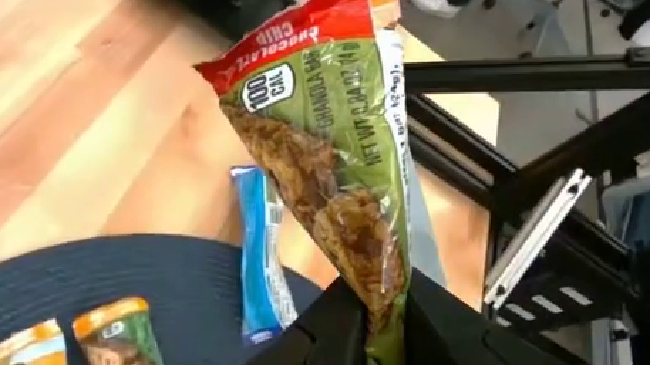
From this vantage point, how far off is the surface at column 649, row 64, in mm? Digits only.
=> 336
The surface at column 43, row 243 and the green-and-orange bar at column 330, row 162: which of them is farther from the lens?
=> surface at column 43, row 243
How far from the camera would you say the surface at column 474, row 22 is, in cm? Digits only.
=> 254.1
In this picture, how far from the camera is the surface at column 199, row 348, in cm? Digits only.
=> 28.7
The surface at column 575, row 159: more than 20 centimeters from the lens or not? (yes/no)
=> Yes.
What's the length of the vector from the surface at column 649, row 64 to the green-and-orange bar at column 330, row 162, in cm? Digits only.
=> 35.7
